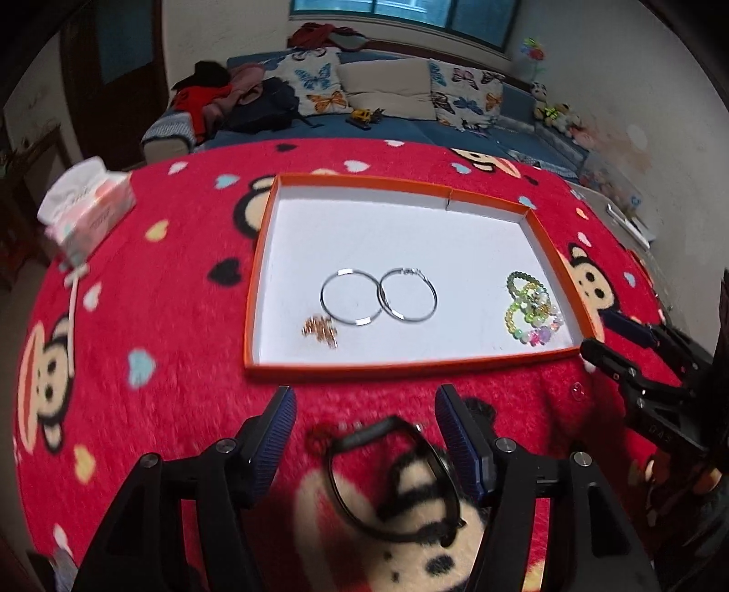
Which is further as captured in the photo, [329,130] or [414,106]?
[414,106]

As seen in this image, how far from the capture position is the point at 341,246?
0.24 m

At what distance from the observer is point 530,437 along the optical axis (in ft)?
0.58

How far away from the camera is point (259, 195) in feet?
0.89

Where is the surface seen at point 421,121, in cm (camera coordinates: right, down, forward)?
(32.6, -114.2, 132.8)

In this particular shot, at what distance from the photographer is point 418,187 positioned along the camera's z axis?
10.50 inches

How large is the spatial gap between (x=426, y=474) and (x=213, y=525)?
14.4 centimetres

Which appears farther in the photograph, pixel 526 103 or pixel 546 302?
pixel 526 103

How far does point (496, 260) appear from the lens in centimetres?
26.5

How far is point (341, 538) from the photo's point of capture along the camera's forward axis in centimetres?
12.9

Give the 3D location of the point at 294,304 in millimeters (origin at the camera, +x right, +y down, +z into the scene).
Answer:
(-52, -9, 203)

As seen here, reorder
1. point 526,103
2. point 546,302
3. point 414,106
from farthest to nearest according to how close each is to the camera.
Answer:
1. point 526,103
2. point 414,106
3. point 546,302

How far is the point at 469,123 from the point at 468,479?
196.2 centimetres

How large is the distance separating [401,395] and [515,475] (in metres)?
0.12

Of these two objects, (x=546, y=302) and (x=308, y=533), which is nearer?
(x=308, y=533)

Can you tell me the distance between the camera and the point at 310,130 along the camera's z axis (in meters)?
1.05

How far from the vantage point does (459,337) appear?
211 millimetres

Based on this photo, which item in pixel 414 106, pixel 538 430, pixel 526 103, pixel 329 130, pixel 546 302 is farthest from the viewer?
pixel 526 103

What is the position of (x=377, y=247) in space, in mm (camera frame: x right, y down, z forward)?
(11, -61, 243)

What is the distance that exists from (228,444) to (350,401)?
10.9cm

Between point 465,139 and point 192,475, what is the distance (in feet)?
5.62

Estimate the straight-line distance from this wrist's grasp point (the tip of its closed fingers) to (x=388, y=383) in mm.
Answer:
59

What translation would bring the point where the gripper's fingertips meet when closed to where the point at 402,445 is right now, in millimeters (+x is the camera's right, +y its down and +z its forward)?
(24, 47, 34)

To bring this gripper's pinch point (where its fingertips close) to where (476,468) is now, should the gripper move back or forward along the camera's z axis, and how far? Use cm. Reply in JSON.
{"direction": "back", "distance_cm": 6.2}

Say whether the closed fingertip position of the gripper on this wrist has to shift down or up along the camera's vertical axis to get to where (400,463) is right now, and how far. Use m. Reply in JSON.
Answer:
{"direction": "down", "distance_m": 0.058}

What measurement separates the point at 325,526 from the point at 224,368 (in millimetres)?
124

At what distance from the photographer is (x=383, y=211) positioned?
27.0 centimetres
